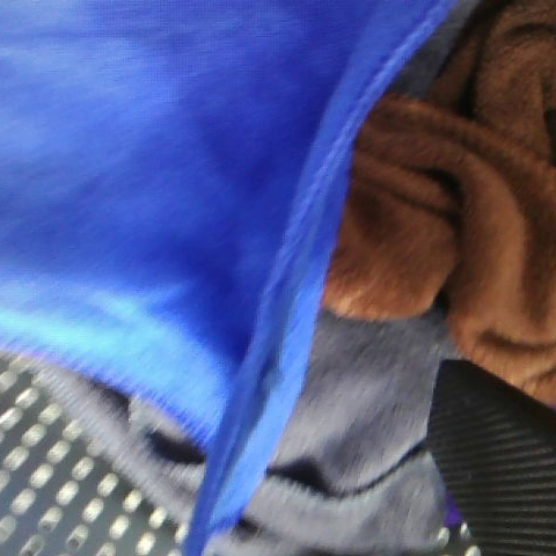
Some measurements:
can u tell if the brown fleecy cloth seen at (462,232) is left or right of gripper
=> right
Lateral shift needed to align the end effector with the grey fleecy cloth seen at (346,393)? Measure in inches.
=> right 1.6
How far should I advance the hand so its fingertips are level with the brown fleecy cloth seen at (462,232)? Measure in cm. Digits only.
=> 3.4
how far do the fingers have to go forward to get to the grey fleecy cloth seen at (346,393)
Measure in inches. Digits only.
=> 1.3
